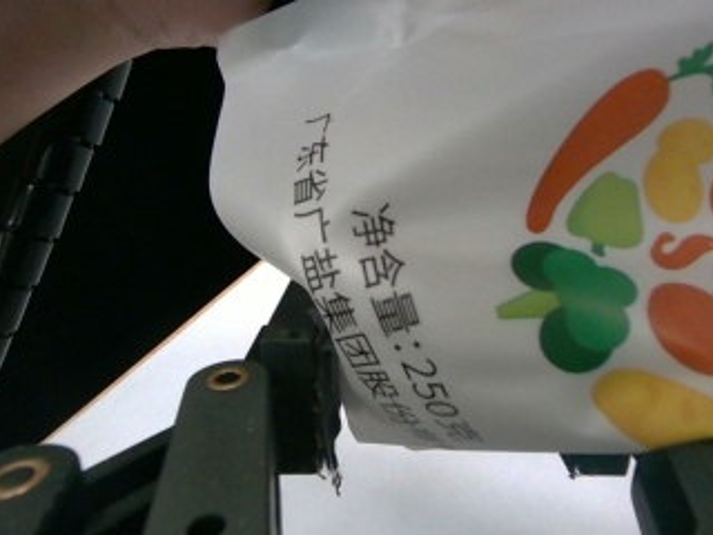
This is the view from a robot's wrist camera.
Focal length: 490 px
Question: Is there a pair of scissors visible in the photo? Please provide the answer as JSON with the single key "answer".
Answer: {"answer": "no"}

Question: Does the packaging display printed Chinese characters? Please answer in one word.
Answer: Yes

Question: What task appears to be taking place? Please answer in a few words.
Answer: Gripping a printed package

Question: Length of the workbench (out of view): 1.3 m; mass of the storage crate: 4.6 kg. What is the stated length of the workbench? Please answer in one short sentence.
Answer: The stated length of the workbench is 1.3 m.

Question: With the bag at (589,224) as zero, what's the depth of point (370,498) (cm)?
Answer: 15.7 centimetres

